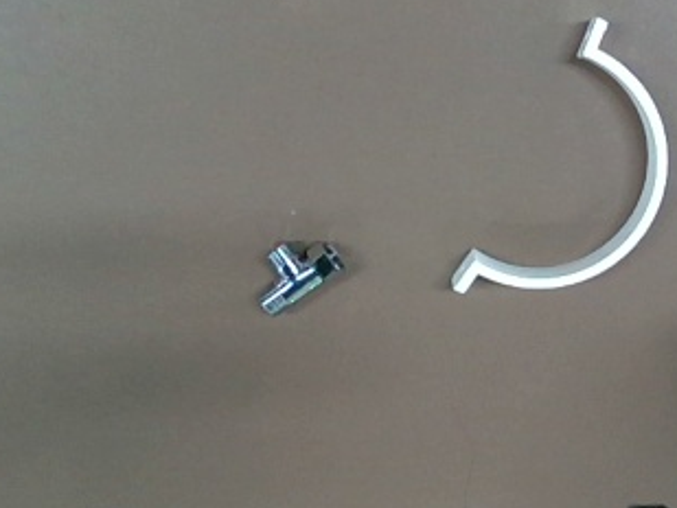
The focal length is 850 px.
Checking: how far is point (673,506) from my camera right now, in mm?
around 582 mm
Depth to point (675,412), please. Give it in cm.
around 56.7 cm
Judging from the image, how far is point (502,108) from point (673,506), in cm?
around 30.4 cm
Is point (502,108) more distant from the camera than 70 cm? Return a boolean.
false
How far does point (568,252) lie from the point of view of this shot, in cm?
around 55.2 cm
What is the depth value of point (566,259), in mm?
around 553 mm
